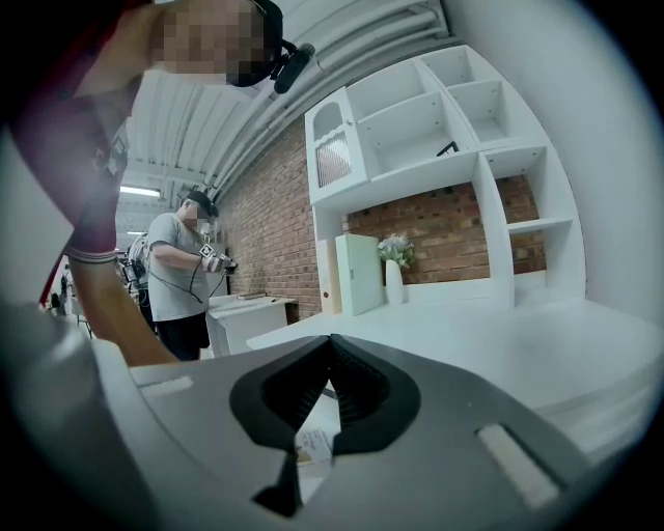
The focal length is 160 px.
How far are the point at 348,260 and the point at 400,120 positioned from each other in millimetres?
689

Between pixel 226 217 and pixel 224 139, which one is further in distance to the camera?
pixel 226 217

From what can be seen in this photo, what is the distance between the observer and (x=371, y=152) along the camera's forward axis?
65.1 cm

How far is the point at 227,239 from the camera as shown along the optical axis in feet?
7.478

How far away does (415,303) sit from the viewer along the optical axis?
0.637 meters

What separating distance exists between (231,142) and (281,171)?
0.840m

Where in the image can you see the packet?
(312,445)

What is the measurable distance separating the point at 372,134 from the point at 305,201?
27.95 inches

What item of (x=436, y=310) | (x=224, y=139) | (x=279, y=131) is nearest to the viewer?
(x=436, y=310)

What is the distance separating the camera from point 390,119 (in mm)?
540

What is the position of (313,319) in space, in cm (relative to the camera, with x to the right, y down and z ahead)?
(-7.6, 23.0, 59.7)

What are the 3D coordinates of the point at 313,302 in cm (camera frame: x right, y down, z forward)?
(-14.3, 30.2, 114.1)

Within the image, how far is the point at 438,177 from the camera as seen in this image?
1.696ft

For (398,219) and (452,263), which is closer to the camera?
(452,263)

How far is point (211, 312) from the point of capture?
881 millimetres

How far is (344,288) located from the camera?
1.994ft

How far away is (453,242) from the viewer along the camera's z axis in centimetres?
62.3

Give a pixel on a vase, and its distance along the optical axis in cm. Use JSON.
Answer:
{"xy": [394, 274], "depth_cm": 66.8}

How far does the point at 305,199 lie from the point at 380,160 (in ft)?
2.135
